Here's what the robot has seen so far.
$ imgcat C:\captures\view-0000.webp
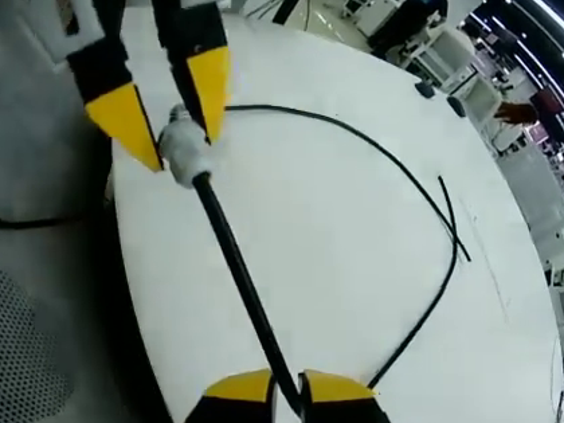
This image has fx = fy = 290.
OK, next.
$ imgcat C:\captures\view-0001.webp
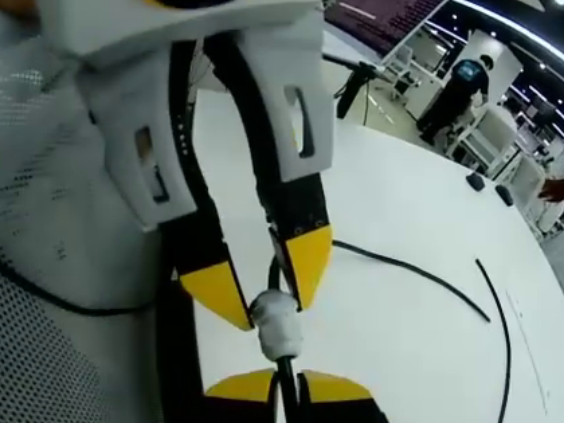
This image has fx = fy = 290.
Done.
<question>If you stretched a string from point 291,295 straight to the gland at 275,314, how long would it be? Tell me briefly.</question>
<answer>~1.2 cm</answer>
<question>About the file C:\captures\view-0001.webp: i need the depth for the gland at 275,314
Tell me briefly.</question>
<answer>It's roughly 11.5 cm from the lens.</answer>
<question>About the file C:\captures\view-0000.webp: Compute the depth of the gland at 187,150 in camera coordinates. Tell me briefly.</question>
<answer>Close to 10.7 cm.</answer>
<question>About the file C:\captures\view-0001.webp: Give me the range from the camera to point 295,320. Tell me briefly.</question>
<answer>Point 295,320 sits about 11.7 cm away.</answer>
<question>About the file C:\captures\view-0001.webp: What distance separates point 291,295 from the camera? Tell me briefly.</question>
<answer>The depth is 12.2 cm.</answer>
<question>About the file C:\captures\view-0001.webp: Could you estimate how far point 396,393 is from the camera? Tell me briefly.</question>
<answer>I'd say 22.1 cm.</answer>
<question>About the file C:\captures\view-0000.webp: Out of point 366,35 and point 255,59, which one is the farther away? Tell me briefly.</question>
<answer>The more distant is point 366,35.</answer>
